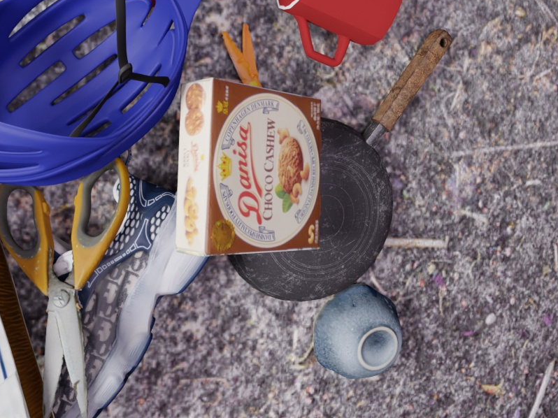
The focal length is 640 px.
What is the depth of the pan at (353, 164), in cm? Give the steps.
Edges: (448, 32), (271, 295)
Physical size ~ 33.9 cm
Size in pixels = sqrt((448 - 271)**2 + (295 - 32)**2) = 317 px
Distance from the camera = focal length * physical size / size in pixels = 640 * 33.9 / 317 = 68.4 cm
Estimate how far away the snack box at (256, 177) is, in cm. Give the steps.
Edges: (241, 83), (241, 254)
Physical size ~ 15.2 cm
Size in pixels = 254 - 83 = 171 px
Distance from the camera = focal length * physical size / size in pixels = 640 * 15.2 / 171 = 56.9 cm
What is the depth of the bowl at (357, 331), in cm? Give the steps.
Edges: (357, 283), (357, 378)
Physical size ~ 10.5 cm
Size in pixels = 378 - 283 = 95 px
Distance from the camera = focal length * physical size / size in pixels = 640 * 10.5 / 95 = 70.7 cm
